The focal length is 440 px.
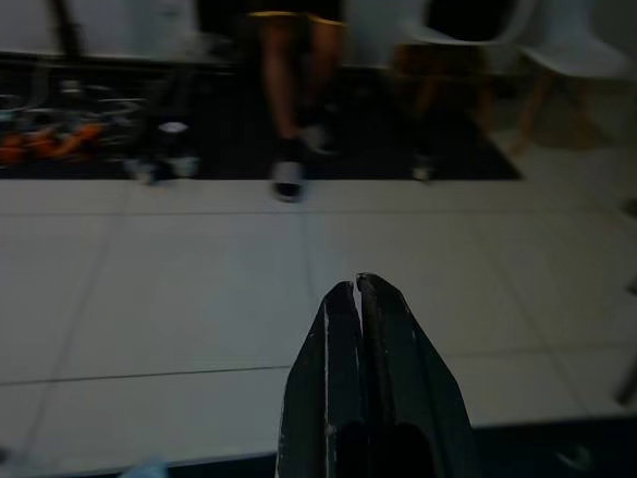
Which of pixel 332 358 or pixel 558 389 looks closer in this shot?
pixel 332 358

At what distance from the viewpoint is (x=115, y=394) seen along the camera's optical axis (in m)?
0.904

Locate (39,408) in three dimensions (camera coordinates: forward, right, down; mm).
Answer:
(877, -540, 329)

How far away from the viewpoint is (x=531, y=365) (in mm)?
997

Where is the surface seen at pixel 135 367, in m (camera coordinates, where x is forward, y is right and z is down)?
(0.941, -0.381, 0.268)

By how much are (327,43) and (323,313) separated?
1338mm

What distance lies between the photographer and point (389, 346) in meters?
0.078

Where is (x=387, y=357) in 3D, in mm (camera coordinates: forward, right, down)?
(76, 12, 20)

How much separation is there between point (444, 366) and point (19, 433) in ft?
3.333

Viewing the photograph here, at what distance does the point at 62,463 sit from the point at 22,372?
0.731ft

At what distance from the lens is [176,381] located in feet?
3.039

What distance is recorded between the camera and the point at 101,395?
901 mm

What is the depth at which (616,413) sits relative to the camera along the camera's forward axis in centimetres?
92.6

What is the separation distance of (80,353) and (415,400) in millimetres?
1053

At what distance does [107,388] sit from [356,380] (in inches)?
38.73

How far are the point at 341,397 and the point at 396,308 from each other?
0.025 m

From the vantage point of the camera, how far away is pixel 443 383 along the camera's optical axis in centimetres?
7.7

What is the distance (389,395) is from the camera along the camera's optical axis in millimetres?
71

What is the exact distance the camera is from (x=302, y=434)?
0.220 ft
